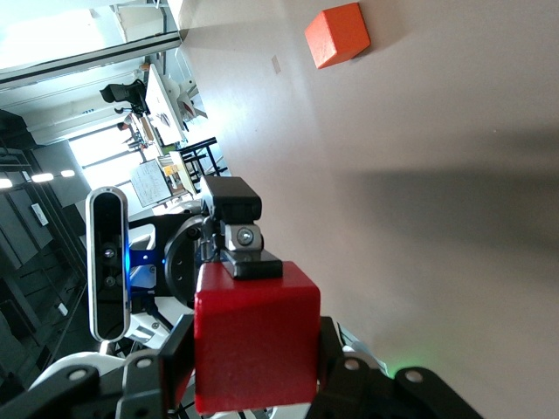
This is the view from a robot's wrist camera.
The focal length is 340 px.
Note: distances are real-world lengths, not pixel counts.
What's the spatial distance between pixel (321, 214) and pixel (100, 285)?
49.1 cm
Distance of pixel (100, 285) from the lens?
24.2 cm
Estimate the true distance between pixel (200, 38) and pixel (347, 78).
64.8 cm
